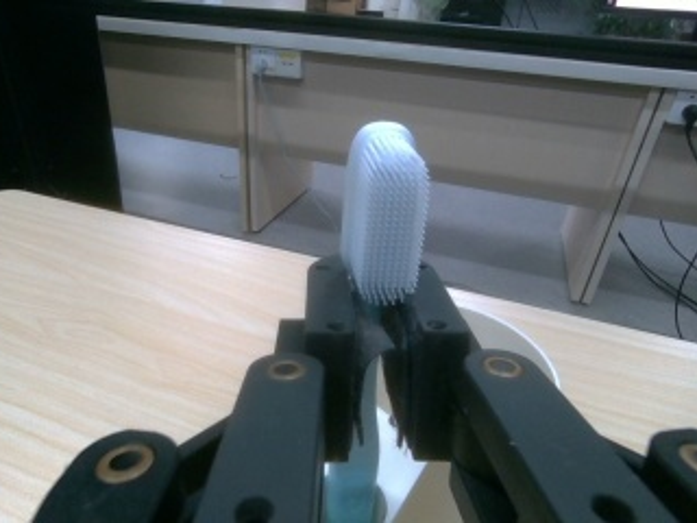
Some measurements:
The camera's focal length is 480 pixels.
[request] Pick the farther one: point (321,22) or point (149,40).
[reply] Point (149,40)
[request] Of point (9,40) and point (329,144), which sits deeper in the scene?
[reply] Point (329,144)
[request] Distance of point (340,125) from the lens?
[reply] 1.45 m
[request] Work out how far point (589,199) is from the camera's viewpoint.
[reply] 1.34 m
